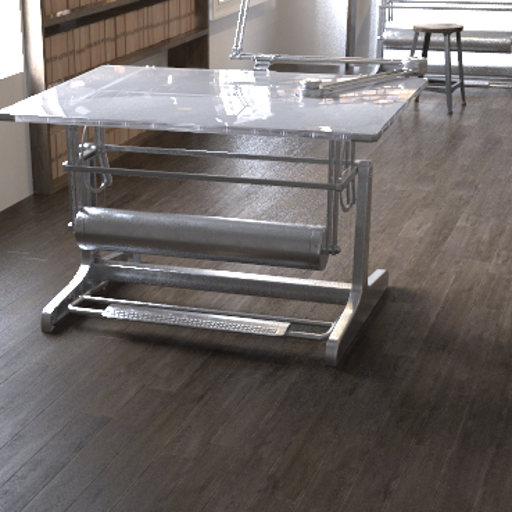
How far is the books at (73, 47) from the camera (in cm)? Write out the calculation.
Opposite edges: (75, 28), (74, 75)
Physical size ≈ 24.9 cm
Size in the image = √((75 − 74)² + (75 − 28)²) = 47 px
Focal length ≈ 1230 px
Depth = focal length × physical size / size in the image = 1230 × 24.9 / 47 = 651.6 cm
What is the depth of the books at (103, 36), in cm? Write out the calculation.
Opposite edges: (105, 18), (105, 63)
Physical size ≈ 25.0 cm
Size in the image = 63 − 18 = 45 px
Depth = focal length × physical size / size in the image = 1230 × 25.0 / 45 = 683.3 cm
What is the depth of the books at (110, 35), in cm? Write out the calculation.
Opposite edges: (108, 18), (108, 62)
Physical size ≈ 25.1 cm
Size in the image = 62 − 18 = 44 px
Depth = focal length × physical size / size in the image = 1230 × 25.1 / 44 = 701.7 cm
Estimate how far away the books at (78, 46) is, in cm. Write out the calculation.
Opposite edges: (75, 27), (82, 72)
Physical size ≈ 24.3 cm
Size in the image = √((82 − 75)² + (72 − 27)²) = 46 px
Depth = focal length × physical size / size in the image = 1230 × 24.3 / 46 = 649.8 cm
